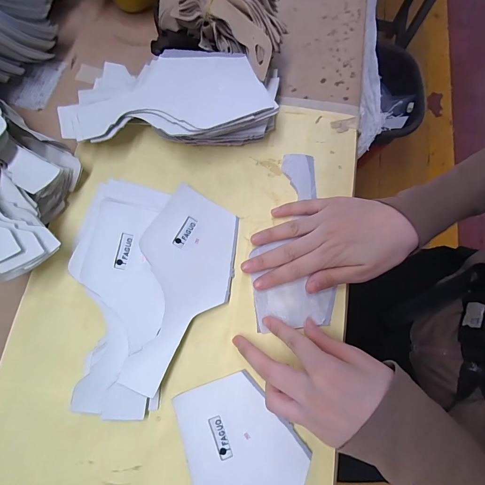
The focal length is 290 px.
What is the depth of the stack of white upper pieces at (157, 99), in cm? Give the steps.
Edges: (57, 107), (277, 110)
True size ≈ 24.0 cm
Size in pixels = √((277 - 57)² + (110 - 107)²) = 220 px
Depth = focal length · true size / size in pixels = 290 · 24.0 / 220 = 31.6 cm
